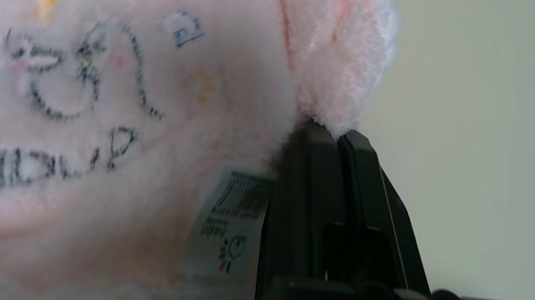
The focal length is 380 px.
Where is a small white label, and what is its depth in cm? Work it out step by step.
Pixel: (222, 248)
Edge pixels: (216, 276), (238, 172)
Size in pixels = √((238 - 216)² + (276 - 172)²) = 106 px
Real size ≈ 4.5 cm
Depth = focal length · real size / size in pixels = 380 · 4.5 / 106 = 16.1 cm
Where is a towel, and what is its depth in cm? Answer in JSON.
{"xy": [185, 19], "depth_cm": 16.2}
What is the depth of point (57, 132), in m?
0.14
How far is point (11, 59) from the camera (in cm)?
14.1
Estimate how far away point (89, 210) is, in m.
0.14
